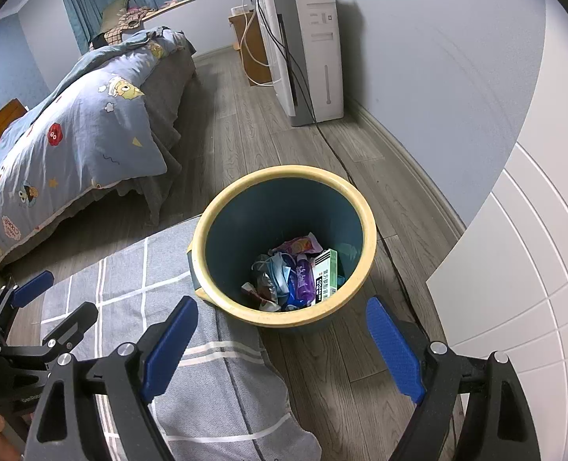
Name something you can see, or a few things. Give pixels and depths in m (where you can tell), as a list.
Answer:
- cable (384, 243)
- trash (301, 271): 0.476 m

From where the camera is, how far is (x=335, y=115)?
3.038 feet

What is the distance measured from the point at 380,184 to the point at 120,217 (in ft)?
3.165

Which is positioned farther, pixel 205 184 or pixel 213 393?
pixel 205 184

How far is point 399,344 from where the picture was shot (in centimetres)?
7.6

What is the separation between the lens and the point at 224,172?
84.0cm

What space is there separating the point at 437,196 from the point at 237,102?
113.3 cm

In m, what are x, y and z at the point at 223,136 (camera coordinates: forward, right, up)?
(0.998, -0.268, 0.421)

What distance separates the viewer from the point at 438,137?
0.483 metres

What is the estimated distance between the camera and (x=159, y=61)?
0.817m

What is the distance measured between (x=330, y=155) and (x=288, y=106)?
29.1cm

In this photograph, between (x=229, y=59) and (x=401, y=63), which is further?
(x=229, y=59)

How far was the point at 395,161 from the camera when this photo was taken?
0.726 meters

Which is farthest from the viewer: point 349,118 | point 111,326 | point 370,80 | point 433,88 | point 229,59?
point 229,59

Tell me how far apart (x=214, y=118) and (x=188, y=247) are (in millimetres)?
1019

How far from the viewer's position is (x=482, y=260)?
0.280 m

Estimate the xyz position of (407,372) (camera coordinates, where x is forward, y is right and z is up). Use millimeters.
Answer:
(66, 43, -49)

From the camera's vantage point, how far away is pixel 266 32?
0.717m
